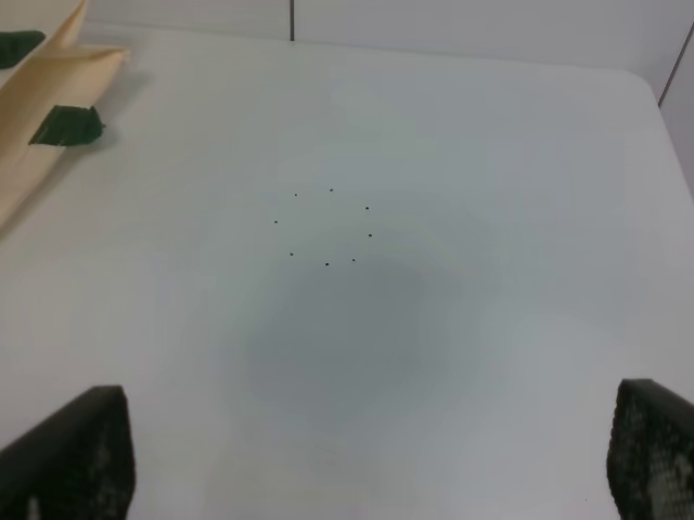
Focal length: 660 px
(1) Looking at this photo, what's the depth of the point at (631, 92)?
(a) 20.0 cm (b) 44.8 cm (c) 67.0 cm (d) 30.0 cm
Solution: c
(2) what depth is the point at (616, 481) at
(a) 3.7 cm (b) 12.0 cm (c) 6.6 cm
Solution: b
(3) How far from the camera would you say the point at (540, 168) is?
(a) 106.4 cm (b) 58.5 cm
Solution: b
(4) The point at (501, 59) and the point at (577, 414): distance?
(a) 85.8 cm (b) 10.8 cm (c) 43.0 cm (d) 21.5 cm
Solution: c
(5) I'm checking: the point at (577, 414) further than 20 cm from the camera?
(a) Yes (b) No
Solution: a
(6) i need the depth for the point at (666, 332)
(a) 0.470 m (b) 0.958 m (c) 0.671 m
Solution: a
